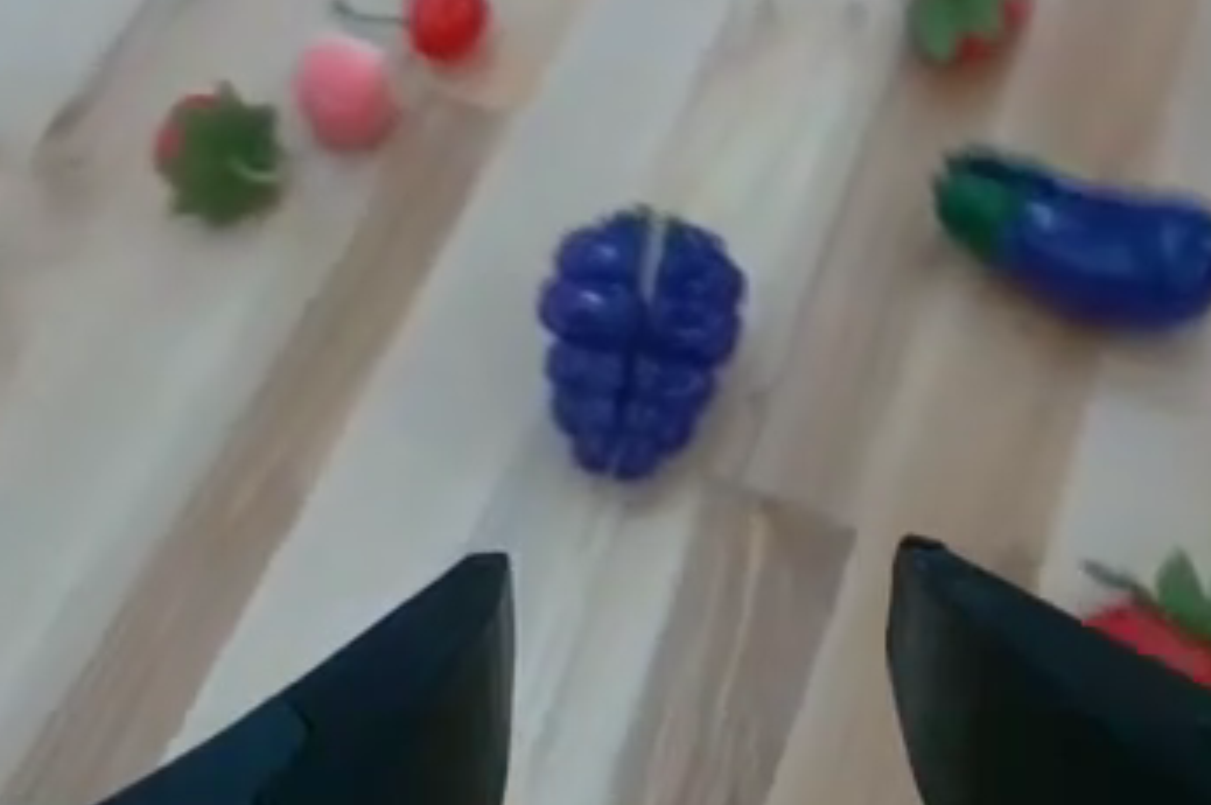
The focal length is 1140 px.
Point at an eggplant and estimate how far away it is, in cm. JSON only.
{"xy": [1118, 253], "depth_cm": 27.7}
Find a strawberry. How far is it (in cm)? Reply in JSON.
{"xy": [964, 8], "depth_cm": 31.6}
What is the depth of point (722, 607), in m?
0.272
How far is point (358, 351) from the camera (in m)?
0.305
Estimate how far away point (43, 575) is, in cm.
28.2
